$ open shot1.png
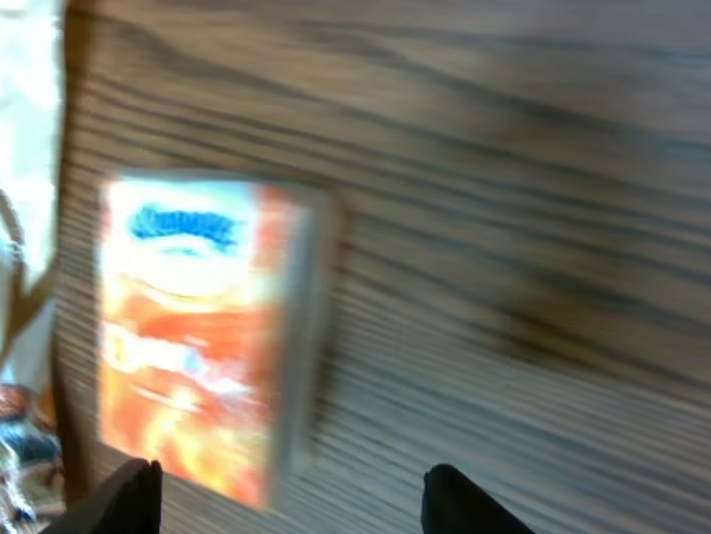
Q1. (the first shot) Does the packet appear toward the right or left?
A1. Left.

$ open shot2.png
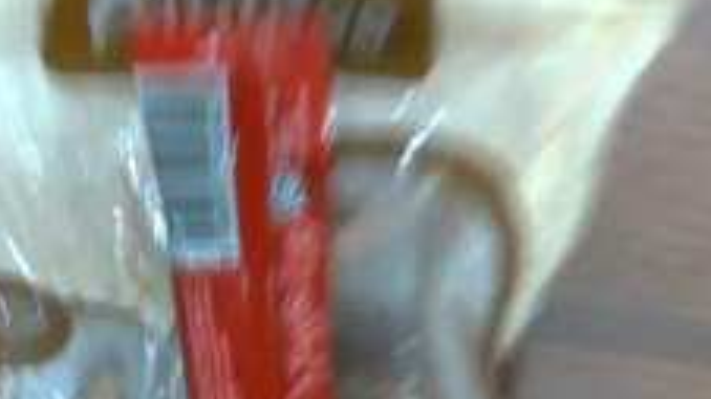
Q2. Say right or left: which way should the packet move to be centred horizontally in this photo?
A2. Left.

